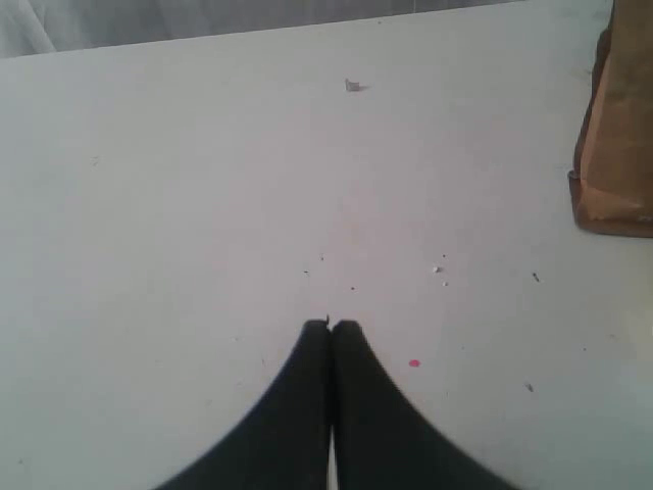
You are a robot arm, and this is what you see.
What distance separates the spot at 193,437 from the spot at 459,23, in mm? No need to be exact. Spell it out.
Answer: Five hundred ninety-seven millimetres.
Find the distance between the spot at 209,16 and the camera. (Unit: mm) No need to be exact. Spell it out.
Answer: Eight hundred six millimetres.
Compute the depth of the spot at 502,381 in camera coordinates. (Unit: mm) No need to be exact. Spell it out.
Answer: Two hundred seventy-six millimetres.
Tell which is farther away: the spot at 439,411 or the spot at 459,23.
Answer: The spot at 459,23.
